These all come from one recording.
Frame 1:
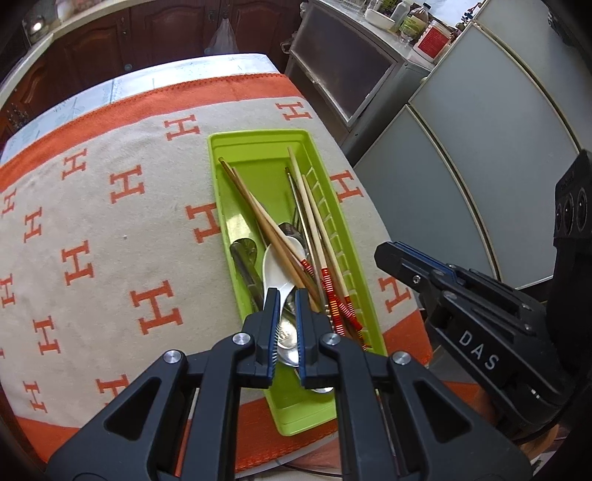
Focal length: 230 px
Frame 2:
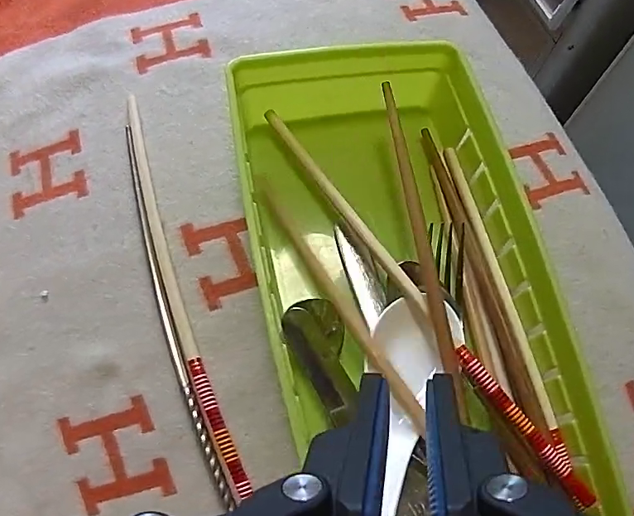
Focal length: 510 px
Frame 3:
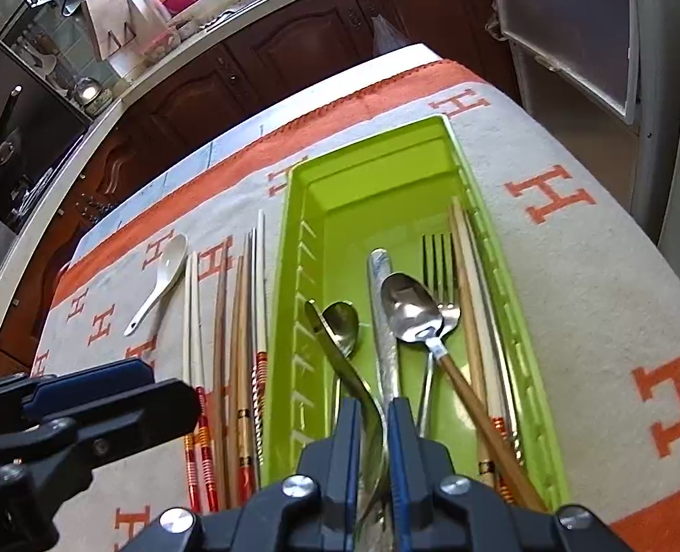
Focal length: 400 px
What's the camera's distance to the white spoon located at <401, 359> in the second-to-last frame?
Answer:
8.2 inches
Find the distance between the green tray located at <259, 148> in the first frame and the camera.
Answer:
10.0 inches
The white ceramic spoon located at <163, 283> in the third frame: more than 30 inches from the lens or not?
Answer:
no
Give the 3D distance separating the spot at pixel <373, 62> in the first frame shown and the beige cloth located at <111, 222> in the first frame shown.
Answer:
29.1 inches
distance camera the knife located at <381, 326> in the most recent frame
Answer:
8.4 inches
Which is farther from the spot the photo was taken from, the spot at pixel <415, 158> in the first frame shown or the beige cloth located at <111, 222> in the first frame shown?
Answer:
the spot at pixel <415, 158> in the first frame shown
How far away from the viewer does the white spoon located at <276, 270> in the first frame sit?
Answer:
8.4 inches
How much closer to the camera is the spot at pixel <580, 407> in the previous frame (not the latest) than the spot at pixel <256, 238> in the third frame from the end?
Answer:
2.2 inches
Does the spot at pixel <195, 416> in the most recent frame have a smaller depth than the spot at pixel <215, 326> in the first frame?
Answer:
yes
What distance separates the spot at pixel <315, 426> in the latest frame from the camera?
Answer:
7.5 inches
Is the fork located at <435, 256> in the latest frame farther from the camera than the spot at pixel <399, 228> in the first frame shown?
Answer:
no
